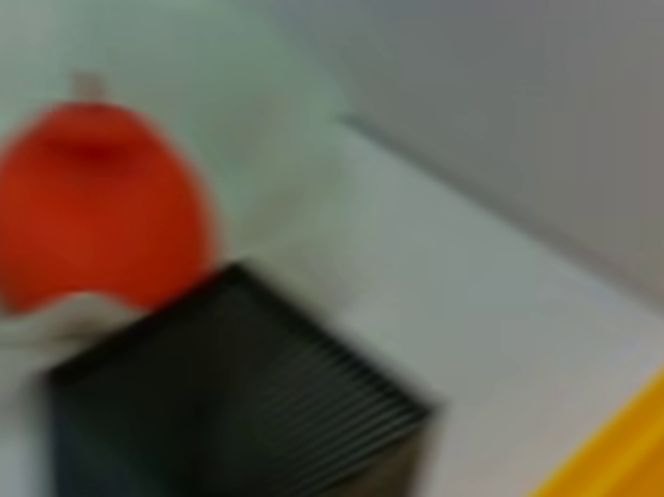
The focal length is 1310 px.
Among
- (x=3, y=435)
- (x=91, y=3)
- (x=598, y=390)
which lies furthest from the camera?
(x=91, y=3)

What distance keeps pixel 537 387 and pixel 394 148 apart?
0.461ft

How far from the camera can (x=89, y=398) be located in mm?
325

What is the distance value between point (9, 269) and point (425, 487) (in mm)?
161

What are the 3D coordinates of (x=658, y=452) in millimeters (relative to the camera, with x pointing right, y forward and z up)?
(79, 325, -50)

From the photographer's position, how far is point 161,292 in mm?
449

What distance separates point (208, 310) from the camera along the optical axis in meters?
0.351

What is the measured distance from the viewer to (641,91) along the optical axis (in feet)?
1.577

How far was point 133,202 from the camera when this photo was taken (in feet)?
1.481

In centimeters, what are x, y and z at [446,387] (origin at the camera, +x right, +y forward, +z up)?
(4.2, 48.1, -5.1)

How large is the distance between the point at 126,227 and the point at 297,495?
165mm

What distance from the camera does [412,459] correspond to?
32.4 cm

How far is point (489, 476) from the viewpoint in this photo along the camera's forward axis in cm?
45.3

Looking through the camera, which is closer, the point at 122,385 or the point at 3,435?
the point at 122,385

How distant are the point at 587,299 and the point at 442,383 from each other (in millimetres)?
81

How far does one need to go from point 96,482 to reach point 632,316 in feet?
0.898

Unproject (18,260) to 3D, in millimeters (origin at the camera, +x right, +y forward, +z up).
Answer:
(-109, 449, -4)

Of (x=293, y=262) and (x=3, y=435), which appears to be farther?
(x=293, y=262)

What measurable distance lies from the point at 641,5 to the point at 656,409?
19.0 centimetres

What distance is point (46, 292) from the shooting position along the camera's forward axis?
17.53 inches

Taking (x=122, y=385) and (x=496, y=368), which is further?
(x=496, y=368)

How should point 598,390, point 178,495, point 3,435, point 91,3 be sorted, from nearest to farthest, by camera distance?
point 178,495, point 3,435, point 598,390, point 91,3

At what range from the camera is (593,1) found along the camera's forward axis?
474 mm
